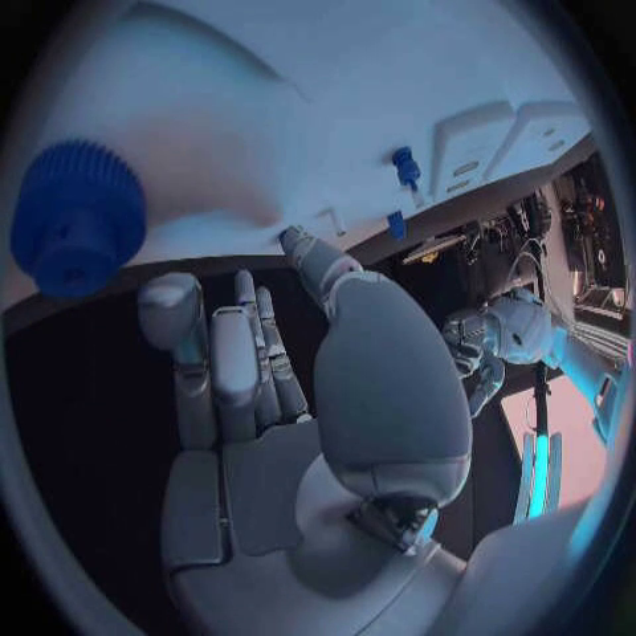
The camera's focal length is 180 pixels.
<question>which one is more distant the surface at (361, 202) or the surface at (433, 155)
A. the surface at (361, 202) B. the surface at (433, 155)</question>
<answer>A</answer>
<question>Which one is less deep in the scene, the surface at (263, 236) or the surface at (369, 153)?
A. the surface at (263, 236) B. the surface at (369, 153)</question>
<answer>B</answer>
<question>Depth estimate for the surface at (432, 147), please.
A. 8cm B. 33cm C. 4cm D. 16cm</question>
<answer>A</answer>
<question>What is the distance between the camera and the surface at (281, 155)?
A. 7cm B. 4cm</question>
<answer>A</answer>
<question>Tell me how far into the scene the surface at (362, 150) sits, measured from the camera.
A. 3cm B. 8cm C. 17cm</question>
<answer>B</answer>
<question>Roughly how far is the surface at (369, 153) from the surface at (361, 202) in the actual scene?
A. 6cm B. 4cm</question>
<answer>A</answer>
